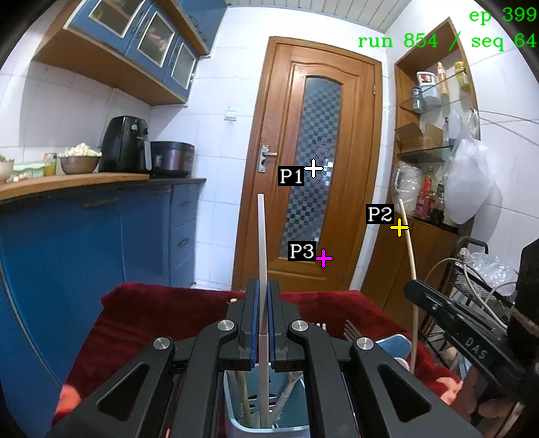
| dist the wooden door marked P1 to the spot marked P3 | 609 mm |
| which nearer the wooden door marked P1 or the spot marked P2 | the spot marked P2 |
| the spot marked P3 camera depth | 1397 mm |
